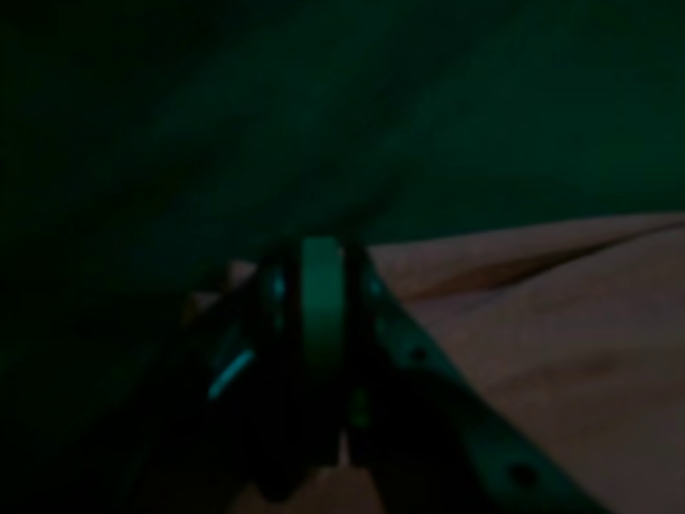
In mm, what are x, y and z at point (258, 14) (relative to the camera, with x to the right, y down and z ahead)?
(-27, -77, 175)

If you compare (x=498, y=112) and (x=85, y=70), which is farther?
(x=498, y=112)

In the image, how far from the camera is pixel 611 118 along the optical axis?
23.5 cm

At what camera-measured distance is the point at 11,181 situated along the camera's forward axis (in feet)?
0.481

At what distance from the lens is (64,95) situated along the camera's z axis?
0.152 meters

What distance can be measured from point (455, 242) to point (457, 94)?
0.054 meters

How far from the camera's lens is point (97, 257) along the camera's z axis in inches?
6.12

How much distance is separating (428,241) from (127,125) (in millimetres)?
109

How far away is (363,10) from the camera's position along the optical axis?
189mm

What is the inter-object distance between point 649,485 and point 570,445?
57 millimetres

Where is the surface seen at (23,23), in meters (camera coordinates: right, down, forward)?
(-0.089, -0.065, 0.148)

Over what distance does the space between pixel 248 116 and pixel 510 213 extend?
10.8 centimetres

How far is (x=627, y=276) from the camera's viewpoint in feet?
0.787

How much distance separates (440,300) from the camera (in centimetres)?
20.5

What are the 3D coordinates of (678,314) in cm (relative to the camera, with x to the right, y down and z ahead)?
(15.4, 2.7, 25.1)

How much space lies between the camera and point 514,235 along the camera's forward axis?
216 millimetres

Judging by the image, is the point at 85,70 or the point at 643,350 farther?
the point at 643,350

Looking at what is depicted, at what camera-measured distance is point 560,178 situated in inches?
8.83

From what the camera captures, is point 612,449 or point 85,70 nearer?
point 85,70

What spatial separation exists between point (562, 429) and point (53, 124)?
0.732 ft

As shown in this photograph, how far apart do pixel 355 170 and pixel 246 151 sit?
39mm
